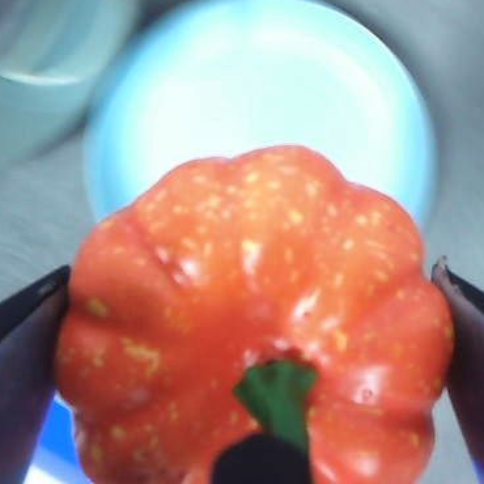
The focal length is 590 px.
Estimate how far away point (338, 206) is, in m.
0.111
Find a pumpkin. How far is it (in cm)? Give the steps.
Pixel: (255, 301)
Edge pixels: (67, 314), (449, 314)
Span in pixels = 449 - 67 = 382 px
True span: about 7.0 cm
Distance from the camera = focal length * true span / span in pixels = 590 * 7.0 / 382 = 10.8 cm
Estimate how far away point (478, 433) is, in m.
0.103
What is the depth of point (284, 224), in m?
0.103
